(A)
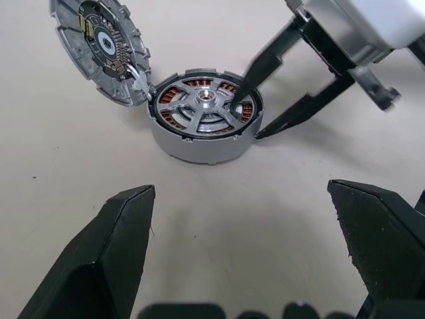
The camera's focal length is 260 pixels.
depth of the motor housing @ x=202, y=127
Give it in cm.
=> 18.9
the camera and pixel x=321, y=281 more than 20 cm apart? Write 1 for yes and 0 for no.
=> 0
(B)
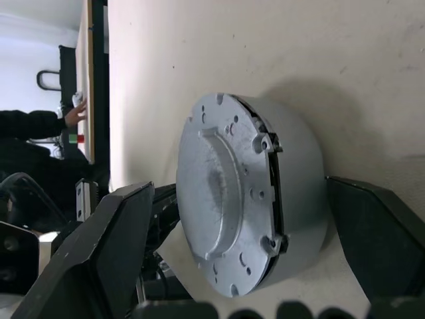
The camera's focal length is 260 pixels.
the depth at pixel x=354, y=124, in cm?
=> 9.9
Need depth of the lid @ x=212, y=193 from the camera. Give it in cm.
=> 10.6
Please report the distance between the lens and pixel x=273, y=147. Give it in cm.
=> 8.6
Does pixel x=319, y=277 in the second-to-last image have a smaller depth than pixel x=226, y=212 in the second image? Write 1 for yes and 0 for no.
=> 0
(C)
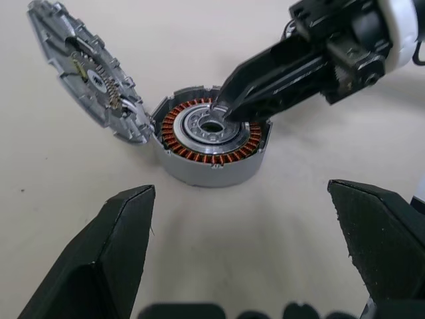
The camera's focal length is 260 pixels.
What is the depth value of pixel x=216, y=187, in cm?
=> 18.8
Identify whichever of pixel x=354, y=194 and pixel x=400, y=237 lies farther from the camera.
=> pixel x=354, y=194
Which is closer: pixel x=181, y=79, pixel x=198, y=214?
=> pixel x=198, y=214
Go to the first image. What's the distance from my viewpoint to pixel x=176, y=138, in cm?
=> 18.1
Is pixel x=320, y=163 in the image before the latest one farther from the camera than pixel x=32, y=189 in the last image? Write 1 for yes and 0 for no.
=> 0
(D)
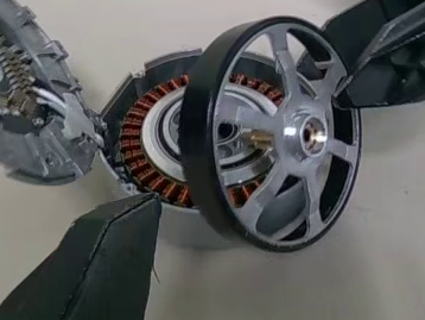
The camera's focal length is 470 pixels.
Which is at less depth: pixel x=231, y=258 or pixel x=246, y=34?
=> pixel x=246, y=34
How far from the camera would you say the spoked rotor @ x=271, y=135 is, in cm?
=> 15.0
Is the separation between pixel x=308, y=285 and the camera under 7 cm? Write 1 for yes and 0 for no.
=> 0
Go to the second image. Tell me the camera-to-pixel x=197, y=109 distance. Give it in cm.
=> 12.2
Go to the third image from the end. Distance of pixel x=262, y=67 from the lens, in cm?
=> 14.1
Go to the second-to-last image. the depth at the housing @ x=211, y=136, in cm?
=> 18.4
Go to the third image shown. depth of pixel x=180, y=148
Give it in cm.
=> 17.6
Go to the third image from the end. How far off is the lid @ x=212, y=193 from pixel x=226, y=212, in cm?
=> 1.1
